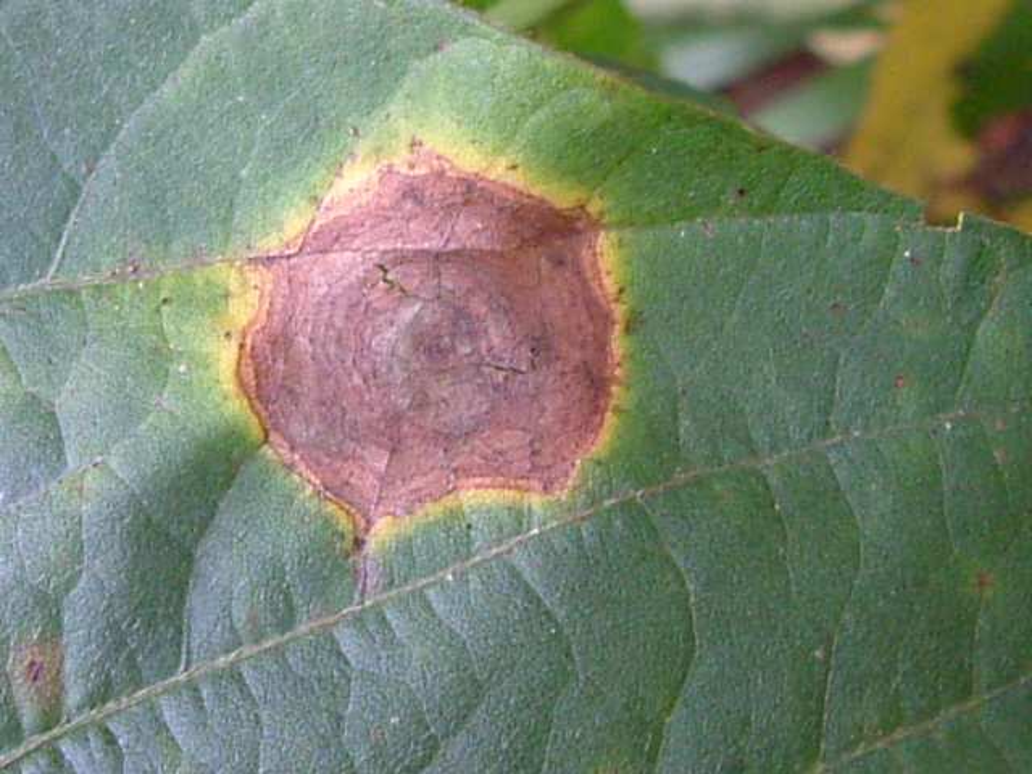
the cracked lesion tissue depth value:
5 inches
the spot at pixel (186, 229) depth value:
5 inches
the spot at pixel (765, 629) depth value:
5 inches
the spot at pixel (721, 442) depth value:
5 inches
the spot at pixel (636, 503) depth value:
5 inches
